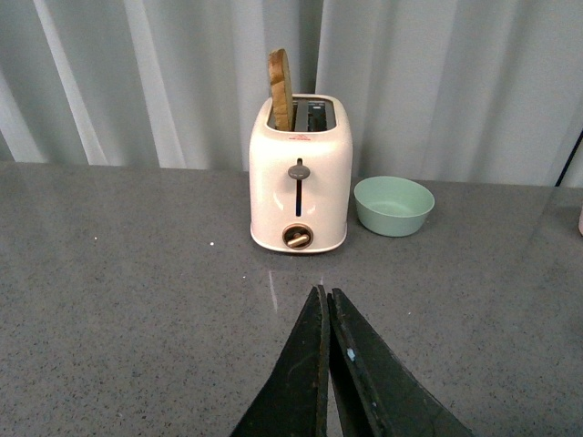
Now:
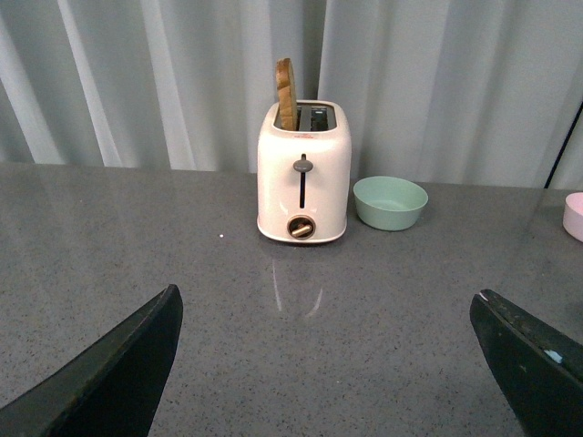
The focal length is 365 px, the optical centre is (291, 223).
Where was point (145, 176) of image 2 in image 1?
[132, 175]
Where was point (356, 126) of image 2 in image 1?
[357, 121]
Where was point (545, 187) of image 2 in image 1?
[557, 184]
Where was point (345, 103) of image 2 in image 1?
[345, 98]
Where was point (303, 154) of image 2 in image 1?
[299, 158]
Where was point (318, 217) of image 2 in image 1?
[316, 225]
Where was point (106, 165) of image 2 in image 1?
[90, 163]
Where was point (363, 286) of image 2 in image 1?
[365, 302]
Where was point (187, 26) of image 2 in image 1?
[172, 13]
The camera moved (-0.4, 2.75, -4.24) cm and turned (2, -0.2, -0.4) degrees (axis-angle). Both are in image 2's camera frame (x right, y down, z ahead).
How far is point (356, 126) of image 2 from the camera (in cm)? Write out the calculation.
In image 1: (357, 121)
Lens distortion: small
Without the rotation = (357, 121) rotated by (-2, 0.2, 0.4) degrees = (358, 135)
Disparity in y = 135 - 126 = 9 px, too small to triangulate
Depth ≈ 70.7 cm
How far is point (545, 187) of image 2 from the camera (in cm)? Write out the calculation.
In image 1: (557, 184)
Lens distortion: small
Without the rotation = (557, 184) rotated by (-2, 0.2, 0.4) degrees = (558, 199)
Disparity in x = 558 - 545 = 13 px
Pixels from centre = 558 - 291 = 267 px
Depth = (focal length × move right - pixels from centre × move ahead) / disparity = (365 × (-0.4) - 267 × (-4.24)) / 13 = (-146 - (-1132.08)) / 13 = 986.08 / 13 = 75.9 cm
